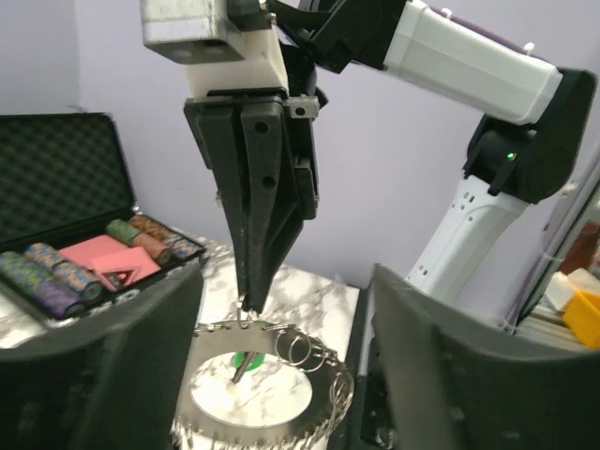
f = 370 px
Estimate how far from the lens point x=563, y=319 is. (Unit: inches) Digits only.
33.1
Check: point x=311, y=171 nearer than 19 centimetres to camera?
No
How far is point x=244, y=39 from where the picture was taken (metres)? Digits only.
0.184
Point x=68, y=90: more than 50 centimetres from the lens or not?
Yes
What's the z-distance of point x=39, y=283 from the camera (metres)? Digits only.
0.524
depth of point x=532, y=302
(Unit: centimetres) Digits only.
71.9
